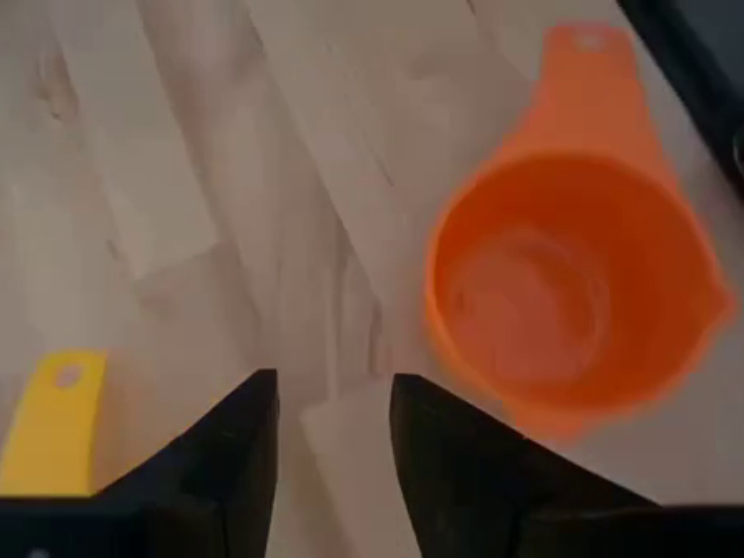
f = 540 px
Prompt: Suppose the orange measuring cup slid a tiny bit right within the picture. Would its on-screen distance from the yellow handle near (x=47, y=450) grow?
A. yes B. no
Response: A

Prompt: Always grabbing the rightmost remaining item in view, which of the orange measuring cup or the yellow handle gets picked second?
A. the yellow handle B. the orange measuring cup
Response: A

